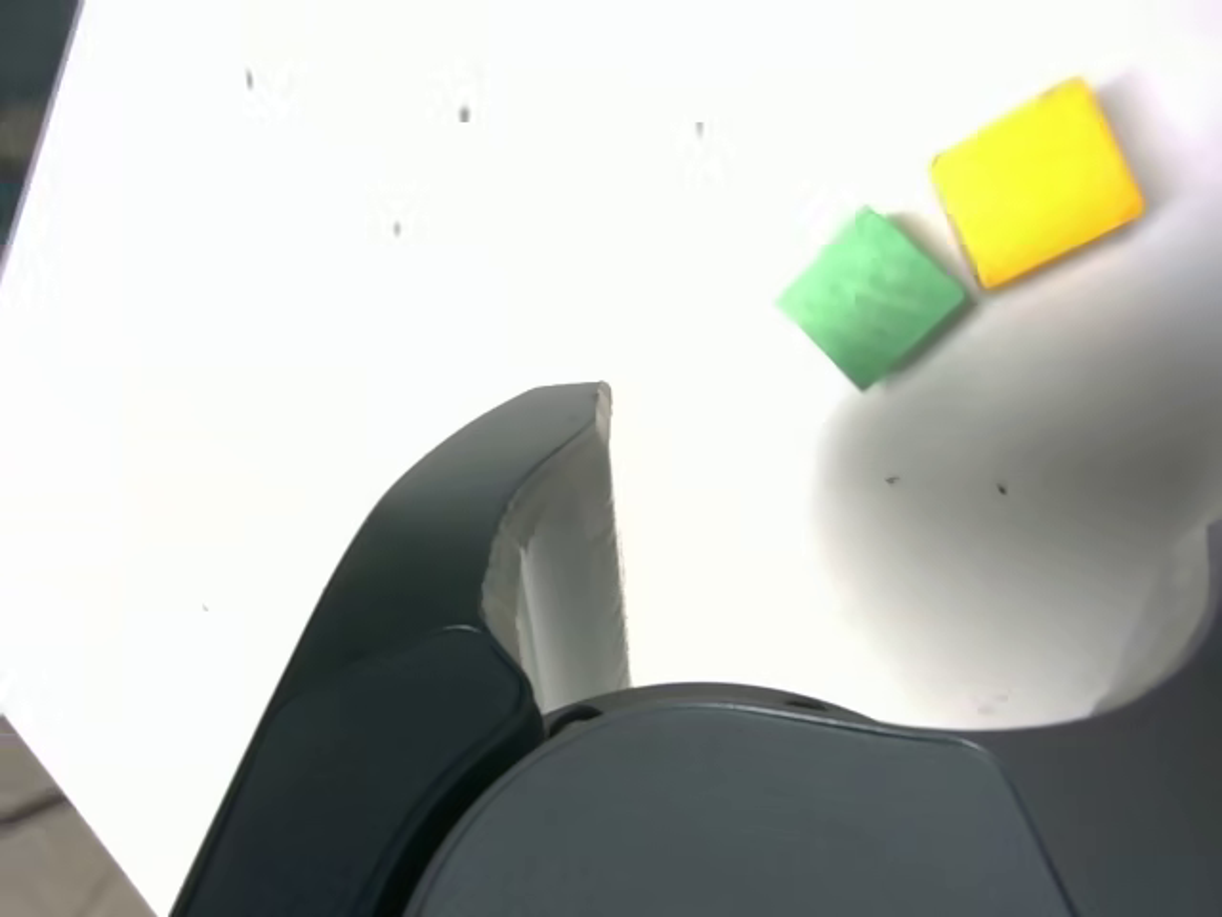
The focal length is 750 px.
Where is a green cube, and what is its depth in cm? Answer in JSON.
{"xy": [871, 297], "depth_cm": 22.0}
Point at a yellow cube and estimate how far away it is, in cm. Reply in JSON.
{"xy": [1037, 186], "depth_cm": 20.0}
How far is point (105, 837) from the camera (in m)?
0.542
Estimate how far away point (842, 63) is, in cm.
24.5
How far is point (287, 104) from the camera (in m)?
0.343
